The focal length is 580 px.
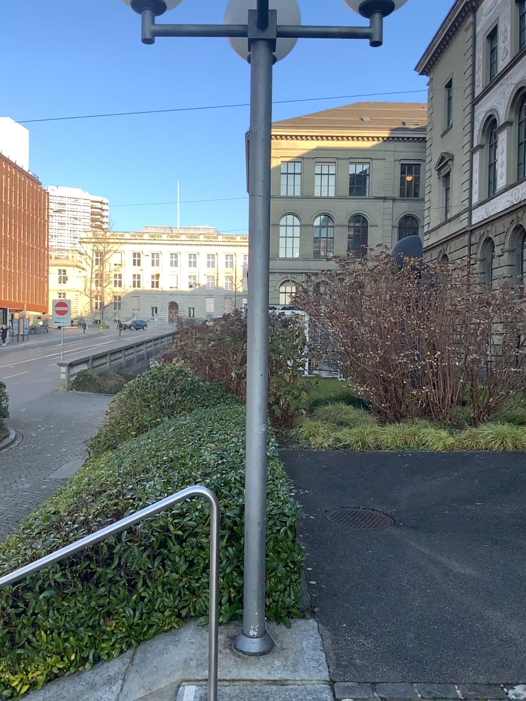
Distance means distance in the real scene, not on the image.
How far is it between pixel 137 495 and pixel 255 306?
183cm

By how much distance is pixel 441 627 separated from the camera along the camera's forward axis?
326 centimetres

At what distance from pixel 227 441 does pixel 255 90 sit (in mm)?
2952

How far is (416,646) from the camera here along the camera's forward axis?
10.0 ft

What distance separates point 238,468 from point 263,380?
1.55m

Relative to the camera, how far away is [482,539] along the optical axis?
15.4ft

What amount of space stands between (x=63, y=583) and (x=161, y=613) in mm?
664

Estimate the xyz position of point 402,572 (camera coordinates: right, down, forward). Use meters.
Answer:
(0.98, 1.59, 4.04)

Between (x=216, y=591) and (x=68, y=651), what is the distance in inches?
35.8

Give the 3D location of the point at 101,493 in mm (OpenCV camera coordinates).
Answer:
(-1163, 1087, 4219)

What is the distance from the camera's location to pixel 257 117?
292 centimetres

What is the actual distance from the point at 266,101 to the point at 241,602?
8.55 ft

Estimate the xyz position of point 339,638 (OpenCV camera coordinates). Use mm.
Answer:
(420, 1592, 3141)

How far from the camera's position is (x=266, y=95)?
2.94 meters

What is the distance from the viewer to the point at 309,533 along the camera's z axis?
4.88 meters

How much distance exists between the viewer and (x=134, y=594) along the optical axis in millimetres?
3396

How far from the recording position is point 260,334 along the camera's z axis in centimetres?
297

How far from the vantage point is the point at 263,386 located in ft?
9.88
